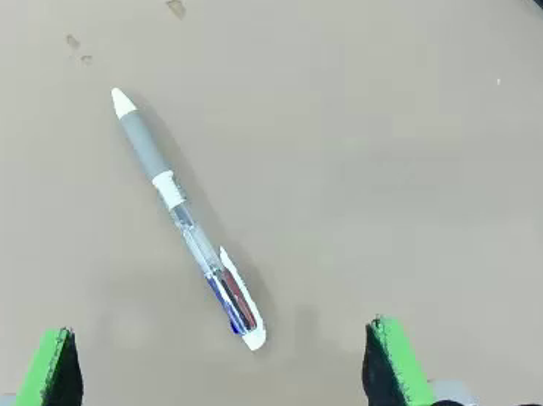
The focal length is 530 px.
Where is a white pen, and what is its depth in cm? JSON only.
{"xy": [182, 220], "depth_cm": 24.2}
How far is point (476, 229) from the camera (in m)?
0.230
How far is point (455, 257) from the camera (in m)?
0.230
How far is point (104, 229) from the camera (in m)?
0.254
